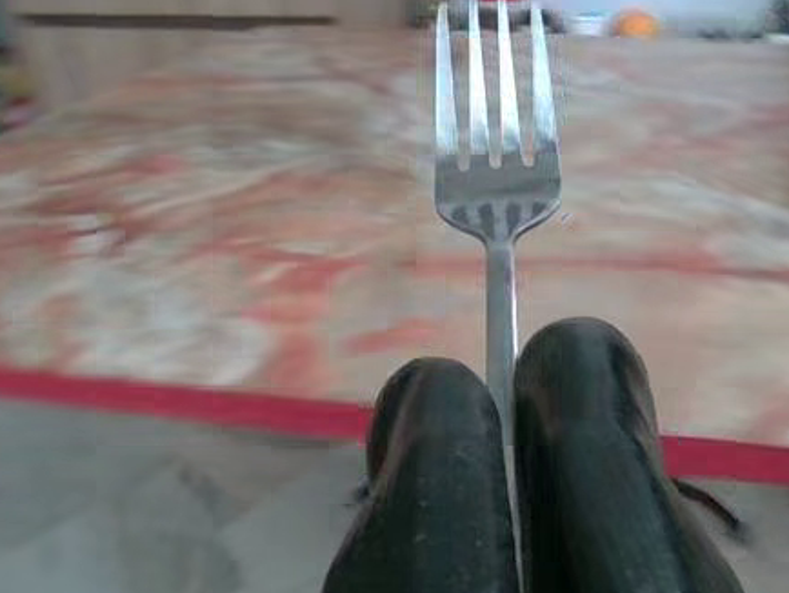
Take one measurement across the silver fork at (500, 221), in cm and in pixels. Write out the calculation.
Actual size ≈ 1.9 cm
Edges: (446, 221), (544, 221)
Size in pixels = 544 - 446 = 98 px
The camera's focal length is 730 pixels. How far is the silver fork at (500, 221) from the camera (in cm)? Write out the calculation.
Depth = focal length * actual size / size in pixels = 730 * 1.9 / 98 = 14.2 cm
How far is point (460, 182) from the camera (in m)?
0.14
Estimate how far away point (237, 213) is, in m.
0.45
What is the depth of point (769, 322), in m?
0.34
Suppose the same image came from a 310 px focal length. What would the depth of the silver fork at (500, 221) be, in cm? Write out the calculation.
Depth = focal length * actual size / size in pixels = 310 * 1.9 / 98 = 6.0 cm
